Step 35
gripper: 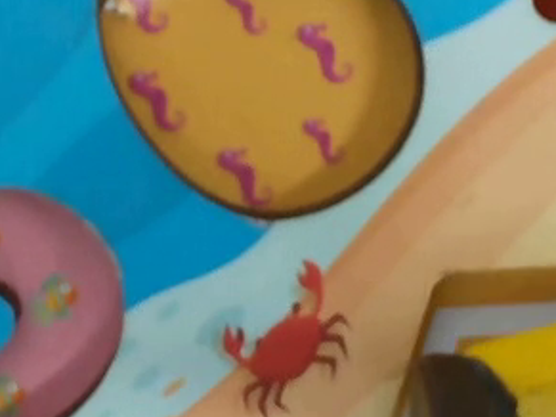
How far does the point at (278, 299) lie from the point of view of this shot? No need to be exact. about 13 cm
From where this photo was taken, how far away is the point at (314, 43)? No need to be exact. about 12 cm
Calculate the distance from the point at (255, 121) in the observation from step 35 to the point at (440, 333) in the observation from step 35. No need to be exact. about 3 cm
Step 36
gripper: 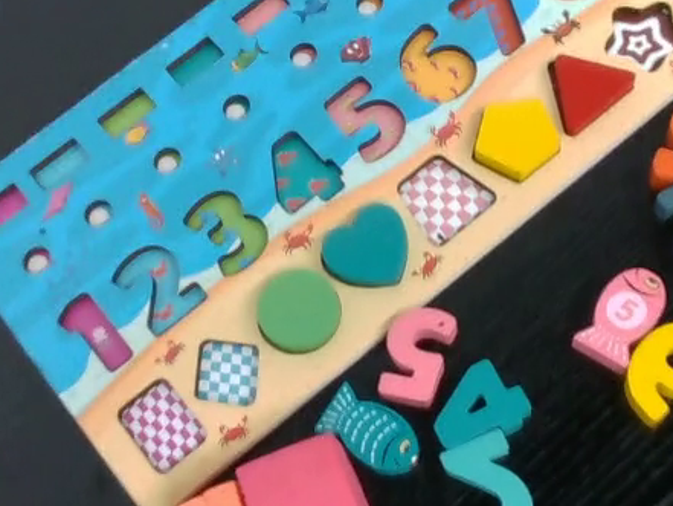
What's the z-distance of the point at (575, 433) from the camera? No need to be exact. about 34 cm
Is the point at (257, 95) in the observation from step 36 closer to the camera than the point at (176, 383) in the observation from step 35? no
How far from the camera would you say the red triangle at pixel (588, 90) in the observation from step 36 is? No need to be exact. about 39 cm
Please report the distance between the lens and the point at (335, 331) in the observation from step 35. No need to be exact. about 13 cm
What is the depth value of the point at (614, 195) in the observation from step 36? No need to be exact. about 38 cm
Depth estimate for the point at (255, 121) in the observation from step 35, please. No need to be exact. about 12 cm
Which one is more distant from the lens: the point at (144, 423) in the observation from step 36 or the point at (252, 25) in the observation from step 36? the point at (252, 25) in the observation from step 36
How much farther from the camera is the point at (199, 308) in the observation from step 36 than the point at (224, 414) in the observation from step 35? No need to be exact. 27 cm
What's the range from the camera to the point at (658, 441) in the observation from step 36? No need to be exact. about 34 cm
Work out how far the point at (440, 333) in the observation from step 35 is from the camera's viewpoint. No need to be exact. about 13 cm
